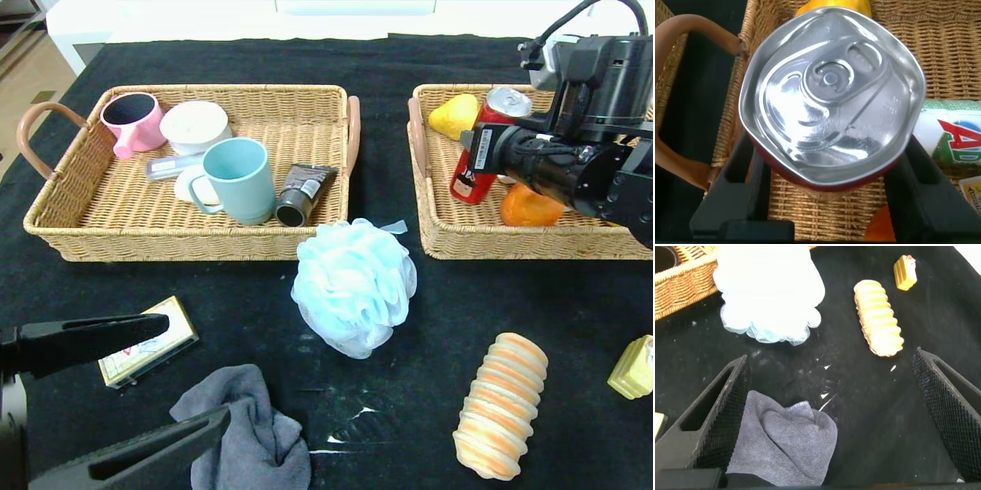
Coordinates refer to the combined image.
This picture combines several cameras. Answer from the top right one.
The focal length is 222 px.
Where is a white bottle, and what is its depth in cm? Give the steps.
Pixel: (972, 132)
Edges: (970, 163), (970, 100)
Apparent size = 163 - 100 = 63 px
Actual size: about 4.8 cm
Depth = focal length * actual size / apparent size = 222 * 4.8 / 63 = 16.9 cm
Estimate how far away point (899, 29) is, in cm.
25.3
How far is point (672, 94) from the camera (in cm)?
25.9
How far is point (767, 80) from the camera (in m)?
0.091
